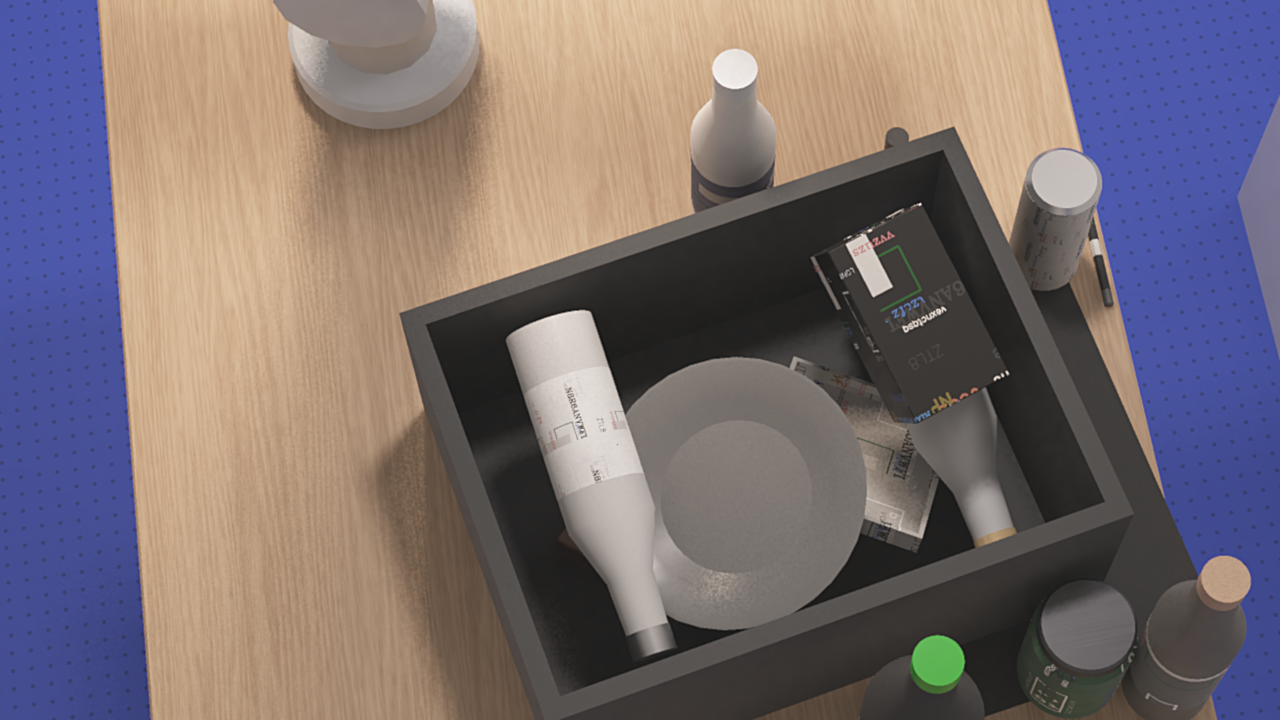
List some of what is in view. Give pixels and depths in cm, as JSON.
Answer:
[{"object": "bottle", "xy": [1189, 643], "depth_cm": 167.7}, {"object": "plate", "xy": [747, 490], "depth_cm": 178.1}]

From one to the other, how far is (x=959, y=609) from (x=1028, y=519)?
0.470ft

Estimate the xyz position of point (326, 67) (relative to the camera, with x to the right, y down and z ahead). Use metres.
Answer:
(-0.236, -0.221, 1.997)

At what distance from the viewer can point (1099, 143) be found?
292.1cm

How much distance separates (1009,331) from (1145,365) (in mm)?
1062

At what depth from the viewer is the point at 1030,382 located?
178.6cm

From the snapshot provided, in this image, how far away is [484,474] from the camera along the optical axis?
1.90m

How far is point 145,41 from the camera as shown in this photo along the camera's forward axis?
204.9 centimetres

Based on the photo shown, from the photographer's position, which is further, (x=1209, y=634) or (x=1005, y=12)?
(x=1005, y=12)

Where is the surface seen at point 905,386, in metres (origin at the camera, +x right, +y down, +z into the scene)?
(0.172, 0.017, 1.716)

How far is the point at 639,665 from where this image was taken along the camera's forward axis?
72.49 inches

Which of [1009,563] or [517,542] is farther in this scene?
[517,542]

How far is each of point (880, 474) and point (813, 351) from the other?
13.7 cm

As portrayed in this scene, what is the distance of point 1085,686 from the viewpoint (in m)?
1.74

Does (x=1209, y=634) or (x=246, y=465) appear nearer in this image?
(x=1209, y=634)

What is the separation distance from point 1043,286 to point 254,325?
22.86 inches

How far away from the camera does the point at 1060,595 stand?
1.74m

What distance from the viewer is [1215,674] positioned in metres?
1.71
